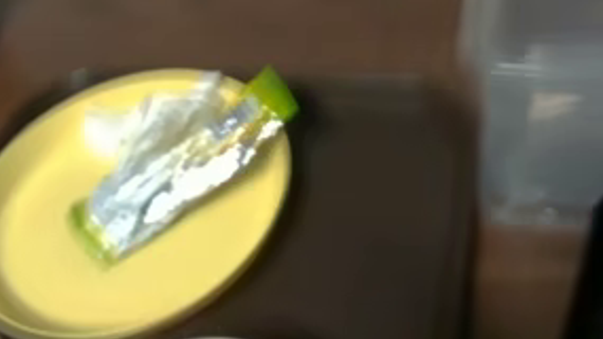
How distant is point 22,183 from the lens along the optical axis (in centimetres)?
42.2

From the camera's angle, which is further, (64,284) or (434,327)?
(64,284)

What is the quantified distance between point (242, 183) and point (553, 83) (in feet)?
0.589

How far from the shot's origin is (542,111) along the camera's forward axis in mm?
295

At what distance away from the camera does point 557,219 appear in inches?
13.24

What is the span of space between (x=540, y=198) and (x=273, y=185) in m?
0.140

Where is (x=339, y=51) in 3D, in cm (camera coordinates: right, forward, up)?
(2.6, 45.9, 7.7)

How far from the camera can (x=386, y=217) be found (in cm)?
36.1

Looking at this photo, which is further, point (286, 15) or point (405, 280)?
point (286, 15)

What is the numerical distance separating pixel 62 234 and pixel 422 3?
277 millimetres

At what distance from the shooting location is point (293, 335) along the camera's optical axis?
0.328 metres

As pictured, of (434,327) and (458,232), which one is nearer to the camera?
(434,327)

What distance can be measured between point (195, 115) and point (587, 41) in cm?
22.0

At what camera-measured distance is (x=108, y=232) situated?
371 millimetres

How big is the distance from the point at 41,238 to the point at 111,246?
5.0 centimetres

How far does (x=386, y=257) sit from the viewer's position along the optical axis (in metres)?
0.346

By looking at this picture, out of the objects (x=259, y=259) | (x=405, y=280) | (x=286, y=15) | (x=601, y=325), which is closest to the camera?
(x=601, y=325)

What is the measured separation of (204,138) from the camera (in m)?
0.375

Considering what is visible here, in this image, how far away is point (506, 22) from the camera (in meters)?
0.321

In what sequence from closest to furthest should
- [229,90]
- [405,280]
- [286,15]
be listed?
[405,280] < [229,90] < [286,15]

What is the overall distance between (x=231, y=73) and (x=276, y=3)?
0.077m

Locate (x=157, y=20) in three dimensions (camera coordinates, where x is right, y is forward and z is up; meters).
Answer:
(-0.106, 0.525, 0.111)

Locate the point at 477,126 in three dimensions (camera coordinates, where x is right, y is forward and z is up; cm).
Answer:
(10.1, 38.7, 2.5)
